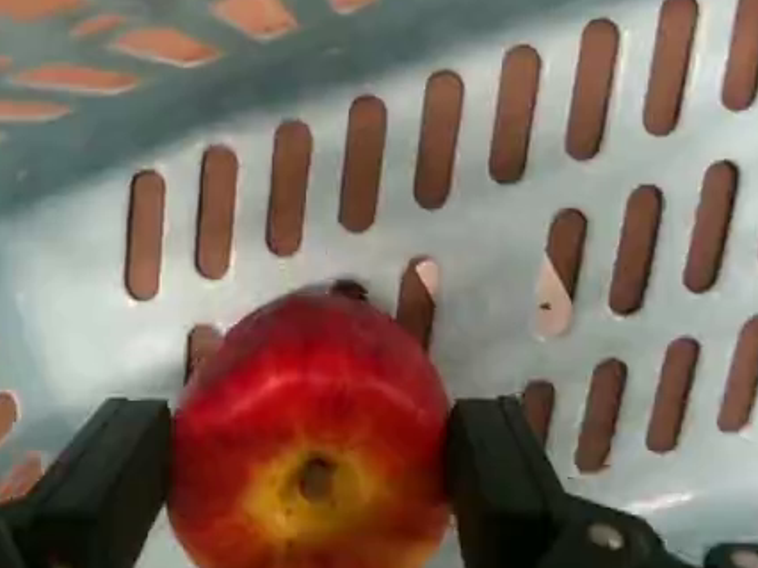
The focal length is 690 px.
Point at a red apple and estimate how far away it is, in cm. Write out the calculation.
Pixel: (308, 492)
Opposite edges: (173, 455), (440, 455)
Apparent span = 440 - 173 = 267 px
True span ≈ 5.1 cm
Distance = focal length × true span / apparent span = 690 × 5.1 / 267 = 13.2 cm
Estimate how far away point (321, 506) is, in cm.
13.0
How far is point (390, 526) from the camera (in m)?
0.131
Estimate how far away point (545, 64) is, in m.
0.186
